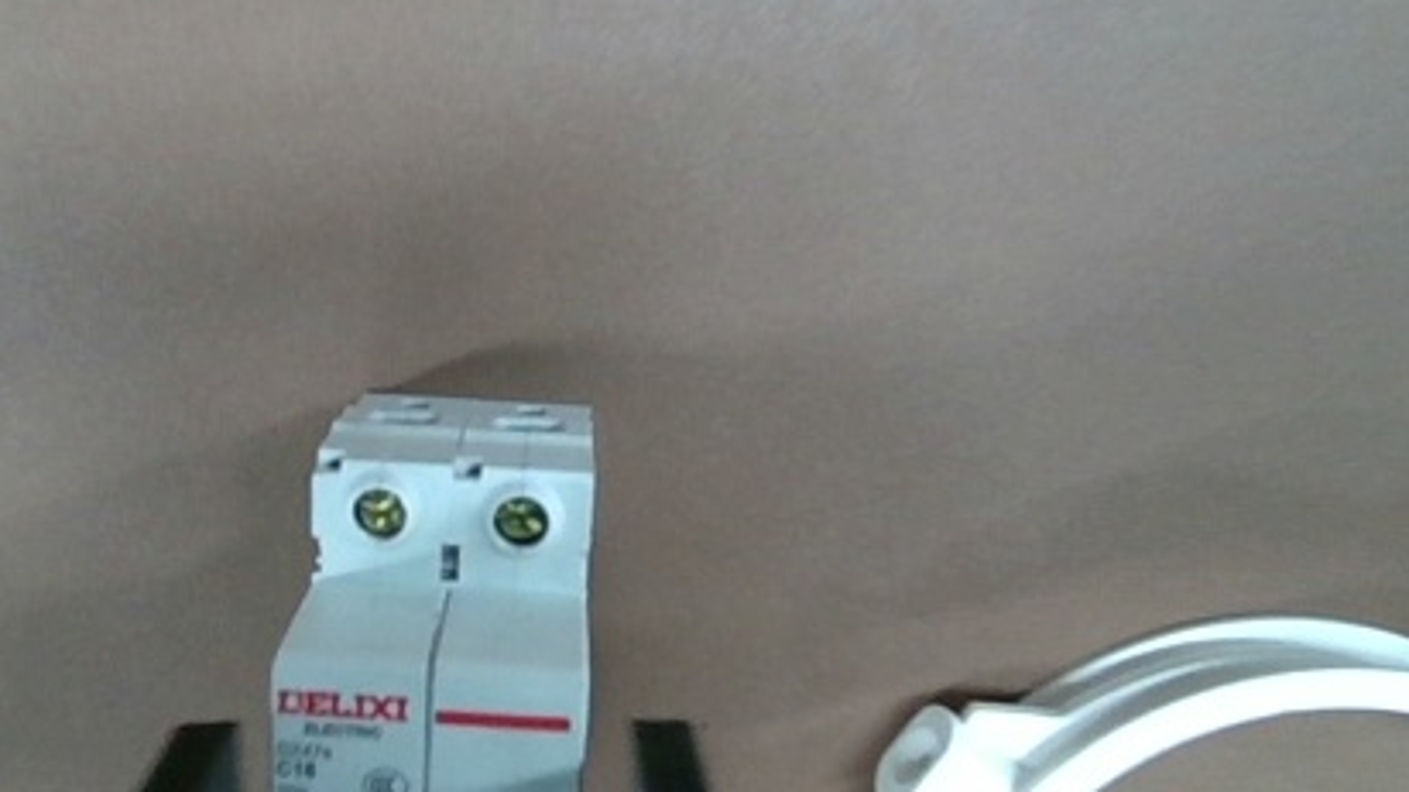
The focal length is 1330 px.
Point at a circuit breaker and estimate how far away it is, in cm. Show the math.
Position in the image: (430, 725)
Endpoints: (273, 714), (587, 734)
Span in the image = sqrt((587 - 273)**2 + (734 - 714)**2) = 315 px
Real span ~ 3.6 cm
Distance from the camera = focal length * real span / span in the image = 1330 * 3.6 / 315 = 15.2 cm
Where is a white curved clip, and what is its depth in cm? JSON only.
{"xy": [1160, 718], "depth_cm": 19.3}
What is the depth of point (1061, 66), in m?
0.196
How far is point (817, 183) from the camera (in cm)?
20.0
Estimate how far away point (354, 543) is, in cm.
16.9
